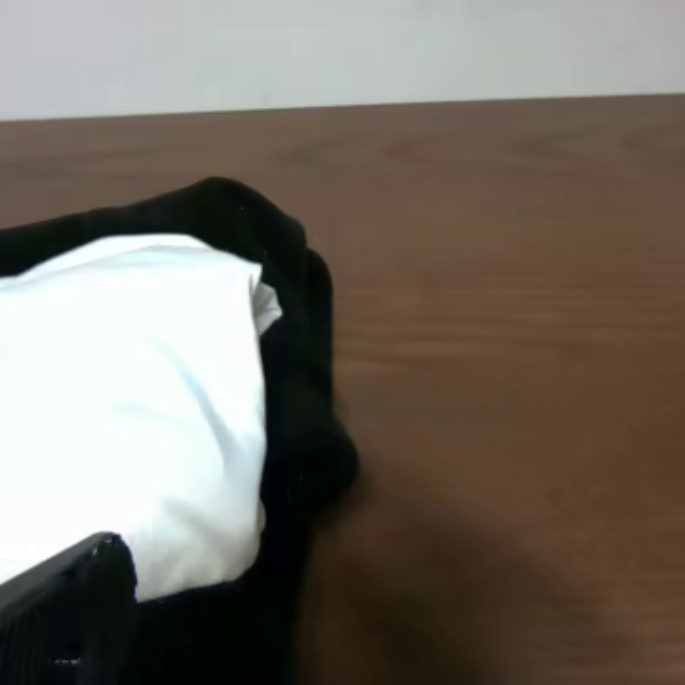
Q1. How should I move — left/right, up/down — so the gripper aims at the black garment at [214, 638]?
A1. 6.2 cm left / 9.5 cm down

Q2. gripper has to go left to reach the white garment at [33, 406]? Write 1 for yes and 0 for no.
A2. 1

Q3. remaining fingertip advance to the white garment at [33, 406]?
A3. 7.7 cm

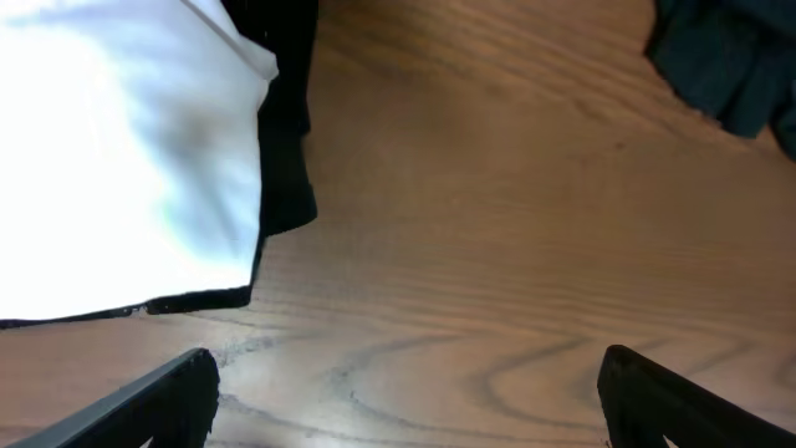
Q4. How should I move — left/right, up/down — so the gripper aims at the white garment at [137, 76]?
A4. 9.7 cm left / 5.6 cm up

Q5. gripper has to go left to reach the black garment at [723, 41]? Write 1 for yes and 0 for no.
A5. 0

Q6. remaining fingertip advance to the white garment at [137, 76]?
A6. 8.6 cm

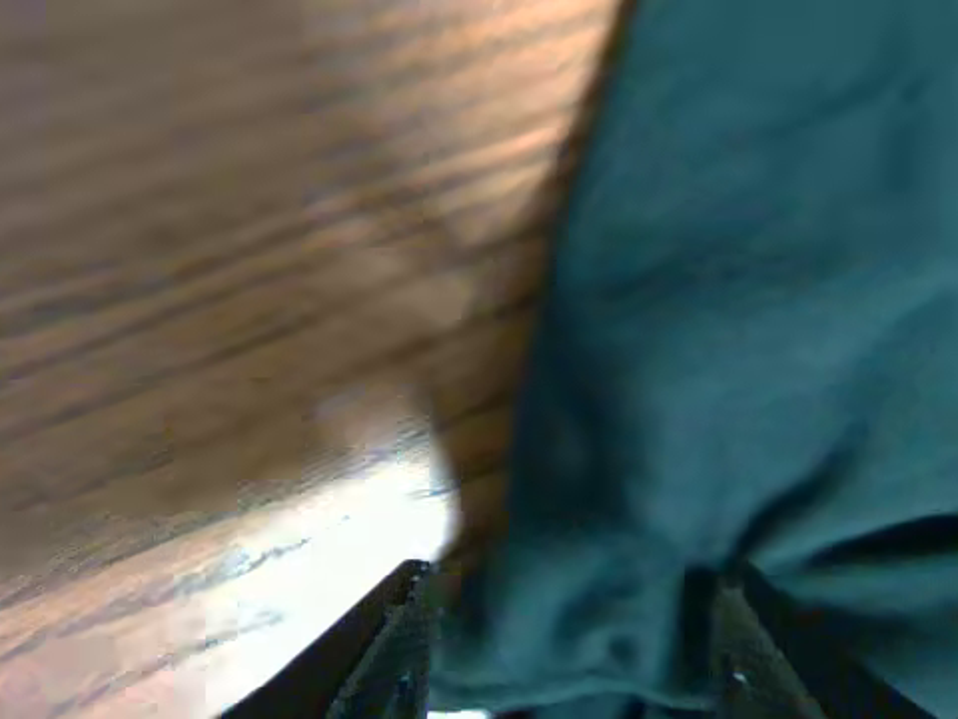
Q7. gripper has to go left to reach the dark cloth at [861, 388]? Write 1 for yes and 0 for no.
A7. 0

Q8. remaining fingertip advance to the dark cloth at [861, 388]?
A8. 6.9 cm

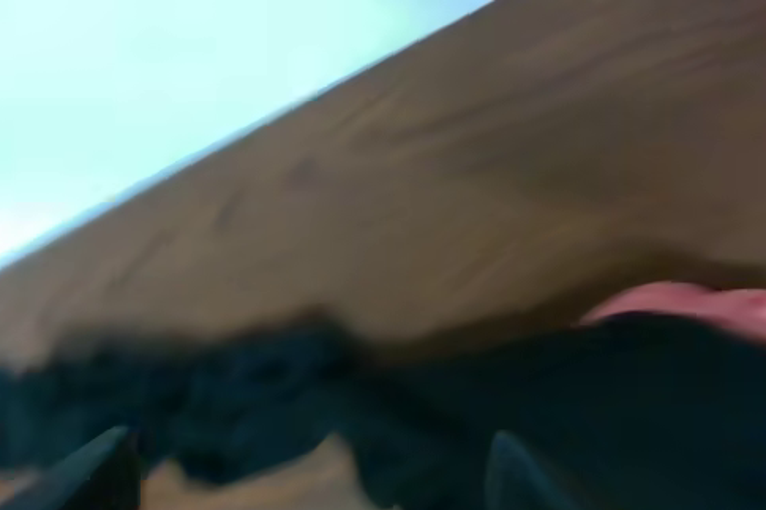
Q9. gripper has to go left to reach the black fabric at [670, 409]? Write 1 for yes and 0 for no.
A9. 0

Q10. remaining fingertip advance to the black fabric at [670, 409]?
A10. 16.9 cm

